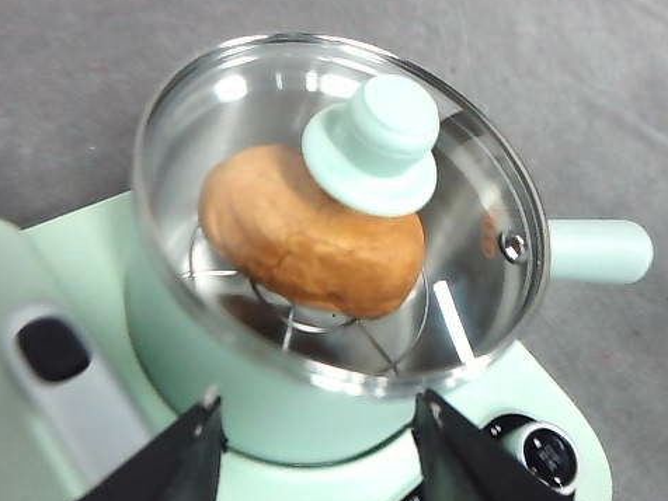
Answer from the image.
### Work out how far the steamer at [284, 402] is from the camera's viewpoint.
20.5 cm

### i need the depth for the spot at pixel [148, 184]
21.3 cm

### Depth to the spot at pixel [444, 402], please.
11.3 cm

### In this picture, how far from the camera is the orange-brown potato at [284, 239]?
23.1 cm

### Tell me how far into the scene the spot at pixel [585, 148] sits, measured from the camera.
53.6 cm

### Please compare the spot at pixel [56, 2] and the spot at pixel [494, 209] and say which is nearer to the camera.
the spot at pixel [494, 209]

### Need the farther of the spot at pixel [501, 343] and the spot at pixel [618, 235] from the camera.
the spot at pixel [618, 235]

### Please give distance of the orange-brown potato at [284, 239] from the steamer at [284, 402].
5.9 cm

